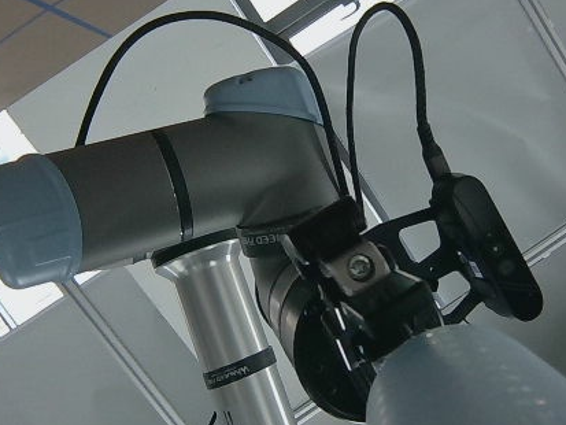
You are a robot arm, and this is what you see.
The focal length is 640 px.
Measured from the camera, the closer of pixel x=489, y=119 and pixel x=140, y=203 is pixel x=140, y=203.
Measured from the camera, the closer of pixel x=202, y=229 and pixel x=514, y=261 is pixel x=514, y=261.
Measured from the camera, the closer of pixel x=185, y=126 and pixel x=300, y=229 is pixel x=300, y=229.
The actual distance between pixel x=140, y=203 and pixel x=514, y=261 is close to 219 millimetres.
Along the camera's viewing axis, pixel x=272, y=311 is 394 millimetres out.
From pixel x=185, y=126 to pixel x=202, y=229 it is 70 millimetres.
